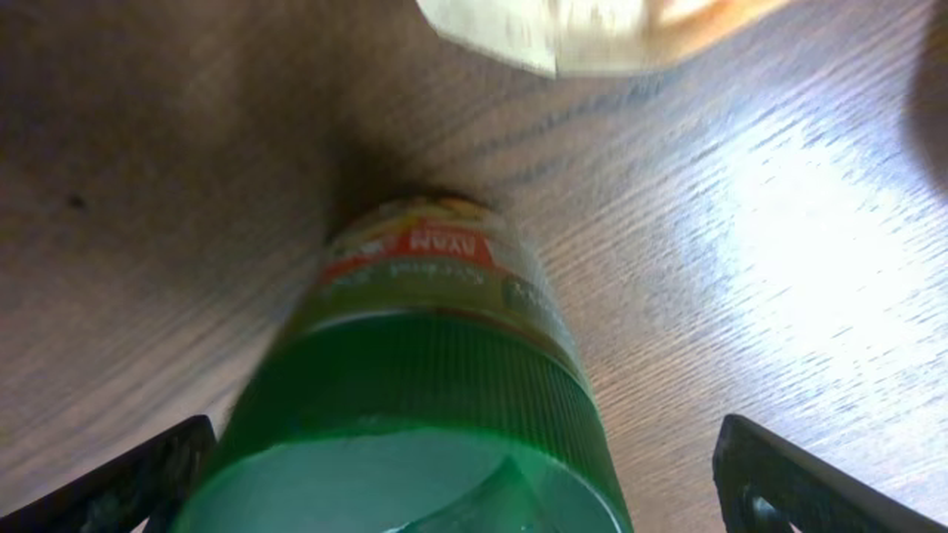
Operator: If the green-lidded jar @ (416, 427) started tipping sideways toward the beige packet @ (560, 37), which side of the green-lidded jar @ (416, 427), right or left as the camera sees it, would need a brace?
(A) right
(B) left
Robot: A
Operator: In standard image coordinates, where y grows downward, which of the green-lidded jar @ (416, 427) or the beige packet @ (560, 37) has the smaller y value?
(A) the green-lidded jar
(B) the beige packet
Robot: B
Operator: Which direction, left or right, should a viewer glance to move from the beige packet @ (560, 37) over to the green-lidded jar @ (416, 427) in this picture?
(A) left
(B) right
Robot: A
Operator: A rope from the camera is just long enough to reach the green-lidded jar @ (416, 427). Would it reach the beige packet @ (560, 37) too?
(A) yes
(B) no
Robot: B
